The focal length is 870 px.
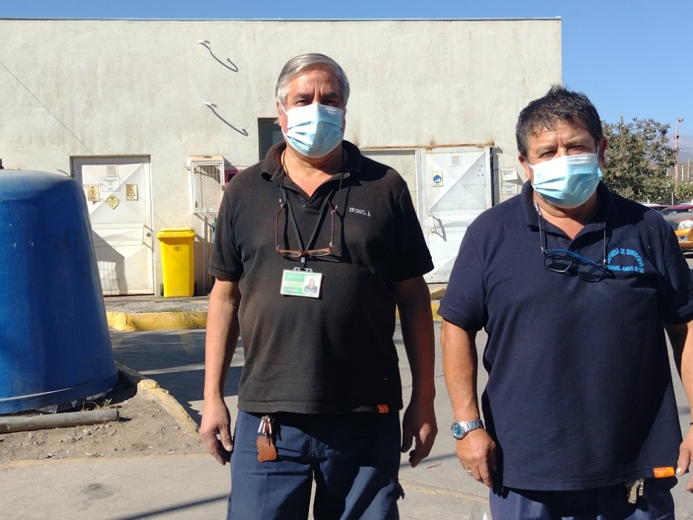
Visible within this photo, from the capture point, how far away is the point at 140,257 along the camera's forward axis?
44.6 feet

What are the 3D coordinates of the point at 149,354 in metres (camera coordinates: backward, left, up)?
(-8.69, 2.00, -0.96)

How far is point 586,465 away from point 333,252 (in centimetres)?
92

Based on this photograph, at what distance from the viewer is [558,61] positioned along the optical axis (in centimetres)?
1445

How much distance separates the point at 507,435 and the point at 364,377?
1.45 feet

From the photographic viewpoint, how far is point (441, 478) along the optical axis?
15.6 feet

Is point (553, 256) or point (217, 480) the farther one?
point (217, 480)

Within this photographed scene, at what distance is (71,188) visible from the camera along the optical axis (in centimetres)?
584

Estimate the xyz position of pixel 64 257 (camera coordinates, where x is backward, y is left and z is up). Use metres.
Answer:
(-5.63, 1.87, 0.02)

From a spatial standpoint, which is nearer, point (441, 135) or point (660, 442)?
point (660, 442)

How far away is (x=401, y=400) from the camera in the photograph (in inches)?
106

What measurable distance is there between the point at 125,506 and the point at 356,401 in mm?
2257

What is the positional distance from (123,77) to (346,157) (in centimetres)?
1157

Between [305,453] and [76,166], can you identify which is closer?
[305,453]

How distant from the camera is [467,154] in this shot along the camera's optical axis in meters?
14.1

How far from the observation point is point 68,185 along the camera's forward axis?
19.1ft

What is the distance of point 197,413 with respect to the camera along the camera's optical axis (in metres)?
6.16

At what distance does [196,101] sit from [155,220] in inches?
78.8

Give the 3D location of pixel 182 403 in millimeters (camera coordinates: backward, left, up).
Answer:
(-6411, 1228, -1074)

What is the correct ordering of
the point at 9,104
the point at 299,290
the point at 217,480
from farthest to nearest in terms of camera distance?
1. the point at 9,104
2. the point at 217,480
3. the point at 299,290

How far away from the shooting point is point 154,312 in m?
11.0

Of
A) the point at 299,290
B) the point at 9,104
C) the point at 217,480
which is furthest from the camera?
the point at 9,104

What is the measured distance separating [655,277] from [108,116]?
1205 centimetres
